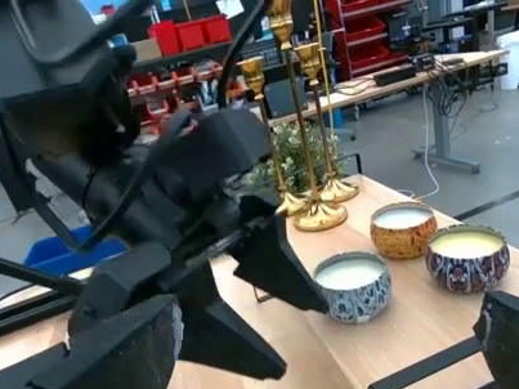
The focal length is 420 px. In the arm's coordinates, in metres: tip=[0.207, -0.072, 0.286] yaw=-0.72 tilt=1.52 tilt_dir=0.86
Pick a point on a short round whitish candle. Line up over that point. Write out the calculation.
Short round whitish candle: at (352, 276)
Going straight down, the gripper lands: below the picture
Offset right in the picture ≈ 0.015 m
Offset up in the picture ≈ 0.209 m
Picture right, in the arm's axes = (cos(yaw), sin(yaw)) = (cos(-0.72), sin(-0.72)) = (0.752, -0.659)
Picture up, in the arm's axes = (-sin(yaw), cos(yaw)) = (0.659, 0.752)
Move = offset right × picture right + offset up × picture up = 0.015 × (0.752, -0.659) + 0.209 × (0.659, 0.752) = (0.149, 0.147) m
Target = tip + move = (0.207, -0.072) + (0.149, 0.147) = (0.356, 0.075) m
Distance to move = √(0.149² + 0.147²) = 0.209 m
Lined up before moving (within 0.02 m)? 0.209 ≥ 0.02, so no
